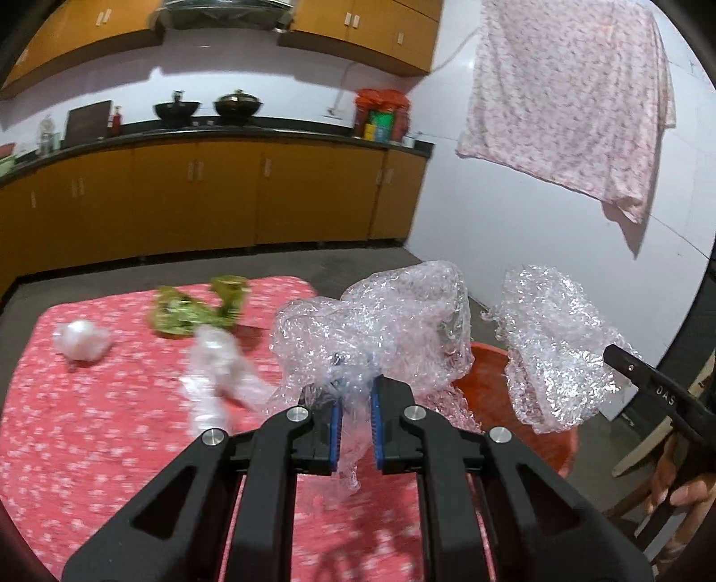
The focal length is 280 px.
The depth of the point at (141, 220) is 114cm.
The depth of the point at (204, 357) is 24cm.
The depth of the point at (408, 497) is 20cm.
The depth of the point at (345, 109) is 185cm.
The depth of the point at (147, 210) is 114cm.
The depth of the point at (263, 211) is 151cm.
